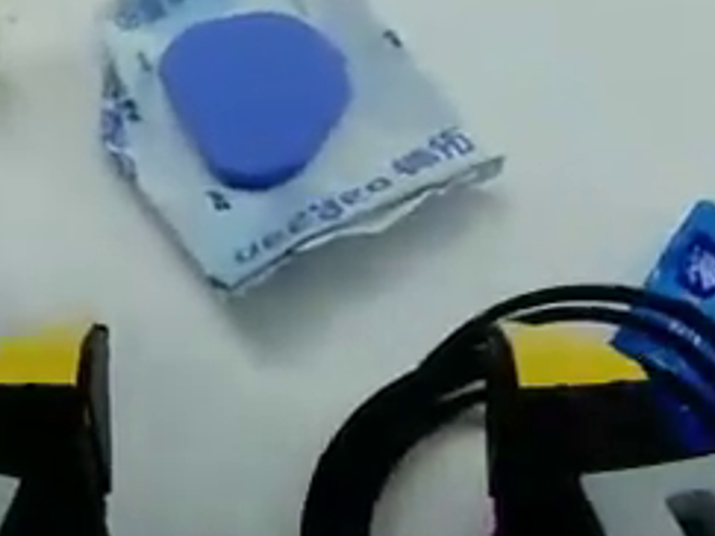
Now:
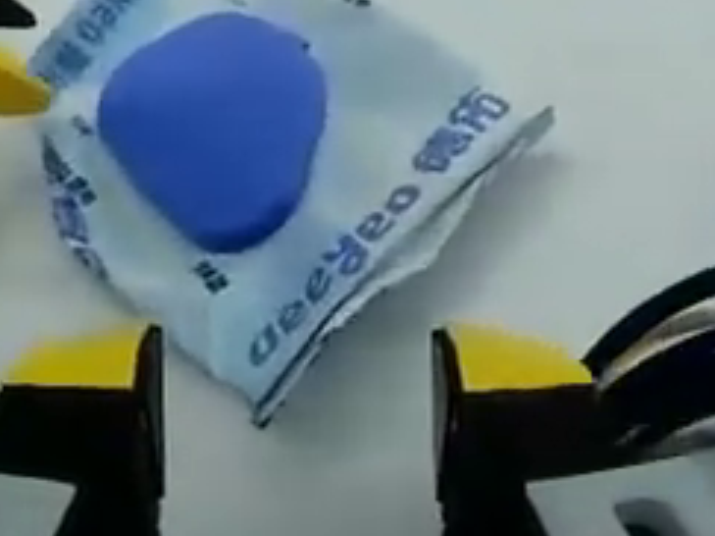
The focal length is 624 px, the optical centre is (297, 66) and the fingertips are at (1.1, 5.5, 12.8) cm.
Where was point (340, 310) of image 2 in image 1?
[309, 241]
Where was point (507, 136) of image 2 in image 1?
[464, 167]
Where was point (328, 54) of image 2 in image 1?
[358, 72]
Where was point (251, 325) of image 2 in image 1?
[240, 239]
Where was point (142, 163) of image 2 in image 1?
[187, 105]
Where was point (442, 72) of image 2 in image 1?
[436, 109]
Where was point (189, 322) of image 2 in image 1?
[193, 228]
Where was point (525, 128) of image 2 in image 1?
[479, 165]
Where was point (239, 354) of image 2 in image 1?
[226, 256]
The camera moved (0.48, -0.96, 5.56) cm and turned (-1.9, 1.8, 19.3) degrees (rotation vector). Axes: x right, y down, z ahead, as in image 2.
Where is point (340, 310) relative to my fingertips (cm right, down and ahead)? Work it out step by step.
Match in image 1: (309, 241)
Lens distortion: too large to triangulate
Estimated depth ≈ 13.0 cm
Right of the camera ≈ 1.0 cm
Down from the camera ≈ 5.4 cm
From the fingertips = (right, down, depth) − fingertips = (1.0, 5.4, 13.0) − (1.1, 5.5, 12.8) = (-0.1, -0.1, 0.2) cm
Between the fingers? yes
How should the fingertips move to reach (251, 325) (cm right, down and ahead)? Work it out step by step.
Match in image 1: (240, 239)
Lens distortion: too large to triangulate
Estimated depth ≈ 14.6 cm
Right of the camera ≈ -1.1 cm
Down from the camera ≈ 6.5 cm
From the fingertips = (right, down, depth) − fingertips = (-1.1, 6.5, 14.6) − (1.1, 5.5, 12.8) = (-2.2, 1.0, 1.8) cm
Between the fingers? no
